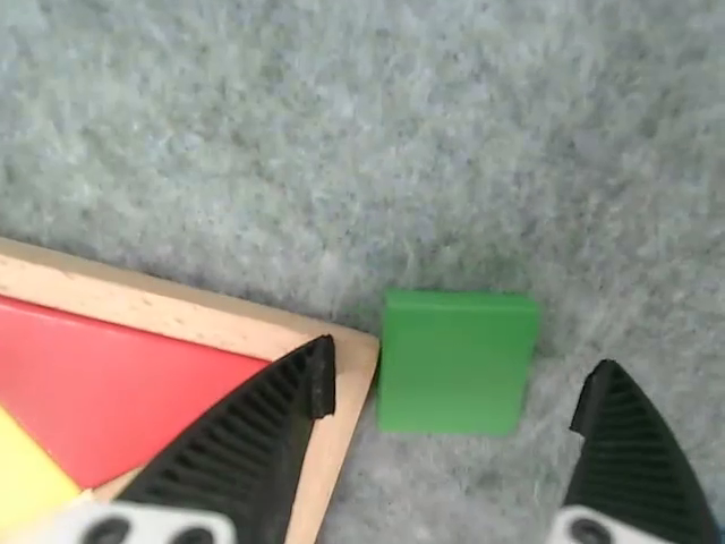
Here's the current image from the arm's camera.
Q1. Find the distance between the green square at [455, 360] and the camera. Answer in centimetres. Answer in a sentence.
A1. Seen from the camera, the green square at [455, 360] lies at a depth of 12.3 centimetres.

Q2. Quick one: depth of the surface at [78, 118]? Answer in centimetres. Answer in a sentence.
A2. The surface at [78, 118] lies at roughly 10.7 centimetres from the camera.

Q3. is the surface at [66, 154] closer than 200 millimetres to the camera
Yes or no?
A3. Yes.

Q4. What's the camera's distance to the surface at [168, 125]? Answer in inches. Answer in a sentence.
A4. The camera sees the surface at [168, 125] at a depth of 4.2 inches.

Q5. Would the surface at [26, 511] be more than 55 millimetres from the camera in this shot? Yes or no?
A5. Yes.

